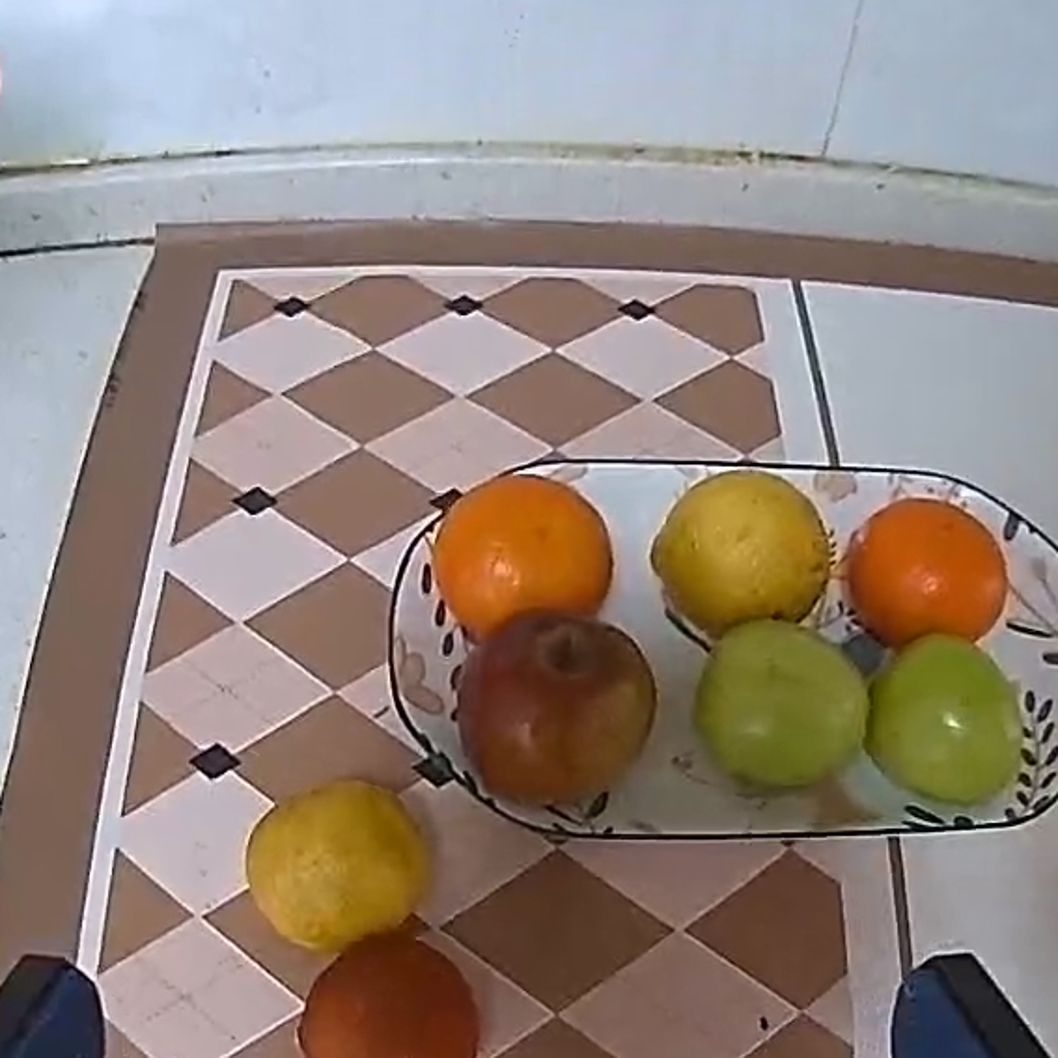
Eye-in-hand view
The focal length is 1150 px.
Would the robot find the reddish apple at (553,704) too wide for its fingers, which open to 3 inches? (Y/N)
N

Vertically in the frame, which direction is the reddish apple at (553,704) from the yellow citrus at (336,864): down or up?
up

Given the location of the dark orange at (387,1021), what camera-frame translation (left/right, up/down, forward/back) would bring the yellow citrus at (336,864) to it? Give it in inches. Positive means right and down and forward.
0.7, 1.7, -0.9

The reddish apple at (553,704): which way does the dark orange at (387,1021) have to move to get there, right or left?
right

